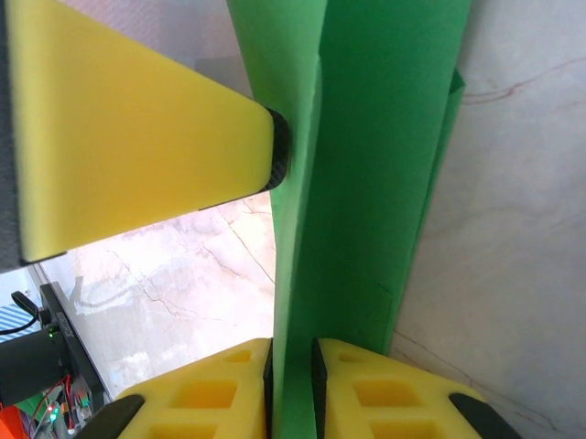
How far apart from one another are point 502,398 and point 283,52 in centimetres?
8.4

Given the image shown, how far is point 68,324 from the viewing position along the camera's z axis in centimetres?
39.0

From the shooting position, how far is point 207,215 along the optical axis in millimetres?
130

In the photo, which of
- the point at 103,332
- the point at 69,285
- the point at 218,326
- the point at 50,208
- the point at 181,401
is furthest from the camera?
the point at 69,285

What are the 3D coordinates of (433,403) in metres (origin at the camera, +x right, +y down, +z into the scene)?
(0.024, 0.031, 0.060)

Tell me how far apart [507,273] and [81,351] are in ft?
1.321

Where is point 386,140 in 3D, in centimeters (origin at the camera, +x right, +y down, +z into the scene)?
(1.9, -1.6, 7.1)

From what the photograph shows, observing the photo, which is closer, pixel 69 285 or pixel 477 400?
pixel 477 400

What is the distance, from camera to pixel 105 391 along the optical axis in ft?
1.068

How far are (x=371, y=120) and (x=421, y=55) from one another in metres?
0.014

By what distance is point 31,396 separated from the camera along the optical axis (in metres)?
0.356

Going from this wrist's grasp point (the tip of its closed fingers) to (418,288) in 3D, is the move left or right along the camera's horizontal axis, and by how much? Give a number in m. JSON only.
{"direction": "right", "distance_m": 0.025}

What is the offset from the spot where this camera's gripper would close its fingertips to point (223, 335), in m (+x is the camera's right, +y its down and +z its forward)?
(-0.026, 0.009, 0.045)

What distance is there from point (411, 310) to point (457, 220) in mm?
22

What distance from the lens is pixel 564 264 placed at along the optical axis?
55 mm

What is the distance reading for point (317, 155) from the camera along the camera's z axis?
0.079m

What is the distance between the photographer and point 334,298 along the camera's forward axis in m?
0.086

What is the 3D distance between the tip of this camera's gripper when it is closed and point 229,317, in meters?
0.046

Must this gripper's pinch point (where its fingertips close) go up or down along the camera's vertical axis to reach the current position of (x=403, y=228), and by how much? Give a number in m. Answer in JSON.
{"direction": "up", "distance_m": 0.034}

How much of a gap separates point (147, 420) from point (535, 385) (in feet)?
0.212

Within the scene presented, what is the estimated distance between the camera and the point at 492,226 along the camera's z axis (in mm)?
61

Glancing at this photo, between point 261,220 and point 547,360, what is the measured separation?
7.4 centimetres

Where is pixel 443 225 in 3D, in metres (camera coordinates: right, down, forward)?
(0.029, 0.001, 0.067)

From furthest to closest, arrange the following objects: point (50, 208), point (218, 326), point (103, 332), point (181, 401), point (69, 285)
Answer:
point (69, 285) > point (103, 332) > point (218, 326) > point (181, 401) > point (50, 208)

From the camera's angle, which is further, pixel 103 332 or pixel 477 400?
pixel 103 332

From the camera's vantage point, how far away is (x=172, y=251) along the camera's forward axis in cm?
15.8

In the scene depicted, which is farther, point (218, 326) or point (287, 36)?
point (218, 326)
